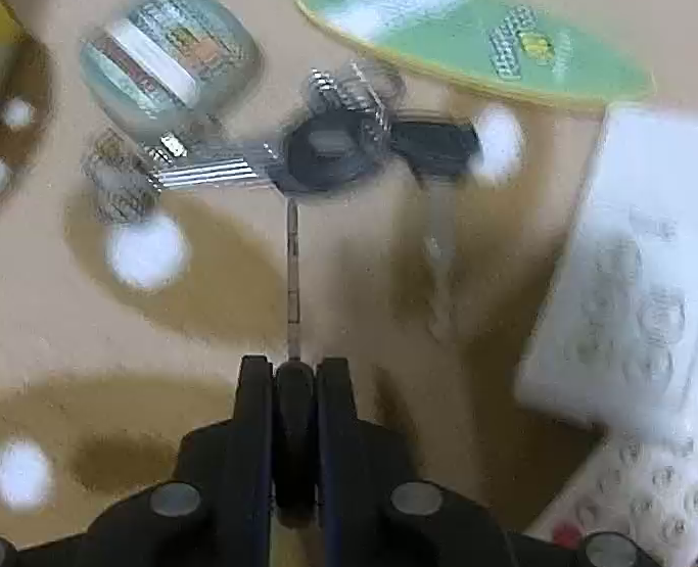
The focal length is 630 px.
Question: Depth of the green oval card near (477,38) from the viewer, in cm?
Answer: about 22.0 cm

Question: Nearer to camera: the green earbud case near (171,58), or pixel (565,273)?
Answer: pixel (565,273)

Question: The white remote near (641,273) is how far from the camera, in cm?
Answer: about 16.4 cm

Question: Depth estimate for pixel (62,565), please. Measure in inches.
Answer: about 2.7 in

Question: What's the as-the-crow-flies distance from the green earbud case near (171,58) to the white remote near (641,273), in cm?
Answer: about 16.6 cm

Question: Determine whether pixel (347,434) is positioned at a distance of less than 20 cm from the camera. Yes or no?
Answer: yes

